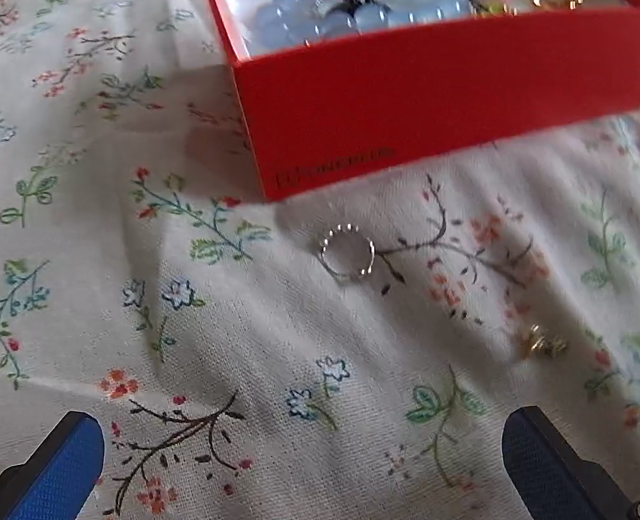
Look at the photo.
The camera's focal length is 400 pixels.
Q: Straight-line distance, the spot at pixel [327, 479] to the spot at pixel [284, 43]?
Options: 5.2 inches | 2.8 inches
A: 5.2 inches
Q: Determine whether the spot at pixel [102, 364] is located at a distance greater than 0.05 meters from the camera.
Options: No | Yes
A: Yes
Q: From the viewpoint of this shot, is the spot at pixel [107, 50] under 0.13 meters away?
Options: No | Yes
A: No
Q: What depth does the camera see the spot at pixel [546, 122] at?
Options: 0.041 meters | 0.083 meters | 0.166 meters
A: 0.166 meters
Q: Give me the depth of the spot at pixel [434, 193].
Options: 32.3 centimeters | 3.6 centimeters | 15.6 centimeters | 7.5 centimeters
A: 15.6 centimeters
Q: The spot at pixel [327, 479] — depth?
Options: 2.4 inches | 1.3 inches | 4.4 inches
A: 4.4 inches
